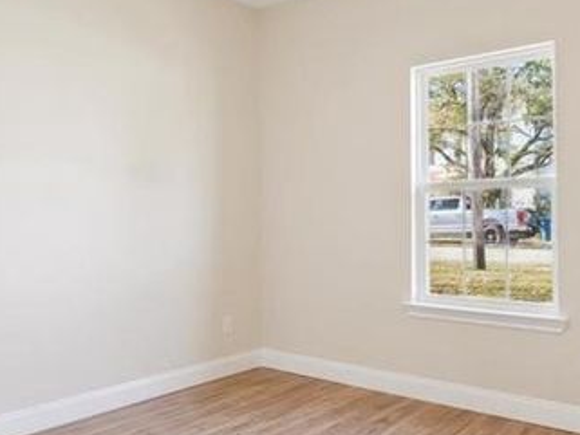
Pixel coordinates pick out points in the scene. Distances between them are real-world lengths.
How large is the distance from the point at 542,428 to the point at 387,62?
2345 millimetres

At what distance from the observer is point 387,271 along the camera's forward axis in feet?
12.8

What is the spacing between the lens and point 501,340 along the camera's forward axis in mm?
3354

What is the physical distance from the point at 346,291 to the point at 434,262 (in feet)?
2.20

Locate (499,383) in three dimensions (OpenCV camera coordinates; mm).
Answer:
(1193, 930, 3355)

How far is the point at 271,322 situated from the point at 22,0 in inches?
106

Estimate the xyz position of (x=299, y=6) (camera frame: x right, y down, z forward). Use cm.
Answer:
(8, -156, 436)

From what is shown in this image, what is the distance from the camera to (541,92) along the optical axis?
328 centimetres

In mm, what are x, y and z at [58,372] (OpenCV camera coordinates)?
(-1267, 856, 3399)

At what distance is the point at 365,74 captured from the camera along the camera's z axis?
13.0 ft

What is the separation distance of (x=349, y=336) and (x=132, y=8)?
2555mm

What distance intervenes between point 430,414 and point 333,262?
1216 millimetres

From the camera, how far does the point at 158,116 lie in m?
3.92

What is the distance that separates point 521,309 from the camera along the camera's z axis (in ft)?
11.0

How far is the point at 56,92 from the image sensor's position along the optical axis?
3.38 metres

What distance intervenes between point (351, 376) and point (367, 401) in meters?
0.37

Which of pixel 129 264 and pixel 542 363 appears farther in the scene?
pixel 129 264

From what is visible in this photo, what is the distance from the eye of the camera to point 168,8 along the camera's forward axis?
157 inches

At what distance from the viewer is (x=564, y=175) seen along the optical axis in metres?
3.12
